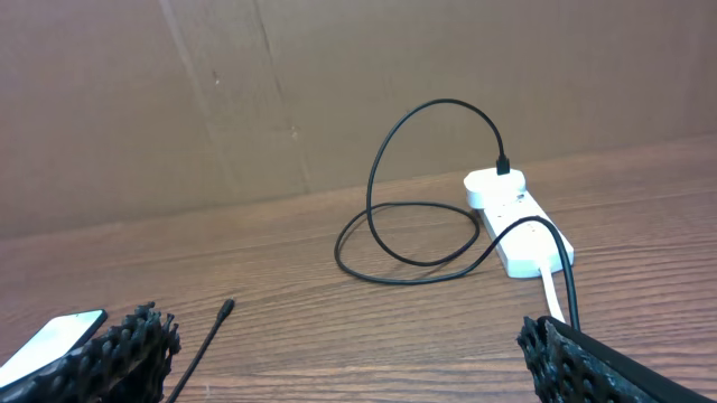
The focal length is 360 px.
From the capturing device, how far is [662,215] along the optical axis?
40.2 cm

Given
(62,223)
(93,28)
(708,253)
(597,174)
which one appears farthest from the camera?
(62,223)

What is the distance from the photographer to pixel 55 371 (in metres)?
0.06

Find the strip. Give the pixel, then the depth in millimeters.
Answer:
[538, 249], 354 millimeters

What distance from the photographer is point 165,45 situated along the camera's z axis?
1.881 feet

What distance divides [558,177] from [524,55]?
186 mm

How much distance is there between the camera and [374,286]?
1.294ft

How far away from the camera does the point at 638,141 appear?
1.882 feet

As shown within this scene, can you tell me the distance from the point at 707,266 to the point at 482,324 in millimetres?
211

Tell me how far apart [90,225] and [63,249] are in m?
0.09

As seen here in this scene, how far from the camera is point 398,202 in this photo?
0.56 meters

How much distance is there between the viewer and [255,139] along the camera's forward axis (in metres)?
0.63

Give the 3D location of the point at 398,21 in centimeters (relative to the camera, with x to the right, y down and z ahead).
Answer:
(6.3, -25.9, 52.7)

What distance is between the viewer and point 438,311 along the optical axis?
0.34 metres

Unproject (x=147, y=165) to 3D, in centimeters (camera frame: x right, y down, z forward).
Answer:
(-38.7, -6.5, 67.3)

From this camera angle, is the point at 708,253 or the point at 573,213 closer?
the point at 708,253

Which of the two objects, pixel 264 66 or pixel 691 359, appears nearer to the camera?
pixel 691 359

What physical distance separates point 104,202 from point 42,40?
29.5cm
